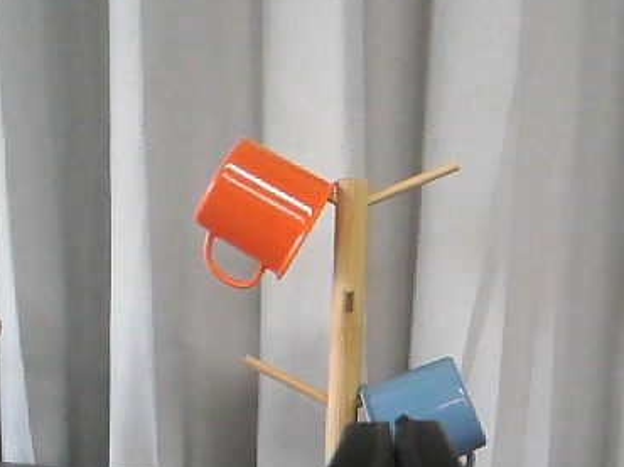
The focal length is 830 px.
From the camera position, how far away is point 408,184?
52.7 cm

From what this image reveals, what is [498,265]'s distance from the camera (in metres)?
0.658

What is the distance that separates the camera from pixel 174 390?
2.443 feet

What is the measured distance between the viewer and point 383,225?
27.71 inches

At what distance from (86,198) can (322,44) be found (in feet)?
0.849

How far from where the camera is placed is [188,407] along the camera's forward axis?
758mm

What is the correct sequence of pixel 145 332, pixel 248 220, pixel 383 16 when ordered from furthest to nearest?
pixel 145 332, pixel 383 16, pixel 248 220

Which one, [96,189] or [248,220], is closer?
[248,220]

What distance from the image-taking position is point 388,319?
0.718 metres

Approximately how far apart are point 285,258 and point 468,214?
207mm

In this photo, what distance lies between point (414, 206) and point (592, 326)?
18.2cm

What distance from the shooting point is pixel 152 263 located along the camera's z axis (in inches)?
27.73

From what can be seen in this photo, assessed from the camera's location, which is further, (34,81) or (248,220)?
(34,81)

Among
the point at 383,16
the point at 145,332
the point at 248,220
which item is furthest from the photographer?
the point at 145,332

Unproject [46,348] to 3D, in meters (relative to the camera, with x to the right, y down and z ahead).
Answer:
(-0.235, 0.103, 0.763)

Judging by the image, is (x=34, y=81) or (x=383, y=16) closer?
(x=383, y=16)

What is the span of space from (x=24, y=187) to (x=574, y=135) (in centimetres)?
45.6

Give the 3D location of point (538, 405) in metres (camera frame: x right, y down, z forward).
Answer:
(0.191, 0.145, 0.683)

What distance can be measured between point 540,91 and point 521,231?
109 mm

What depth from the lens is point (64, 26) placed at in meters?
0.733

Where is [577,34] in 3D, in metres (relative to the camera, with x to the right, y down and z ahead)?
(0.203, -0.152, 0.632)

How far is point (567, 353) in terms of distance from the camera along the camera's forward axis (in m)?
0.676

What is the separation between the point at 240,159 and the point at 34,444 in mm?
406
